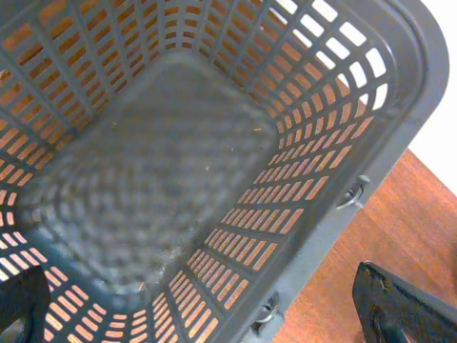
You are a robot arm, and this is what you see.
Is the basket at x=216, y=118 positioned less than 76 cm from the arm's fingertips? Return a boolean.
true
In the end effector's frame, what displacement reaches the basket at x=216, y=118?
1.8 cm to the right / 6.5 cm down / 40.0 cm forward
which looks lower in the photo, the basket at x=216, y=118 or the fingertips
the fingertips
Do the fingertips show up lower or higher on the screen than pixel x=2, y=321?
higher
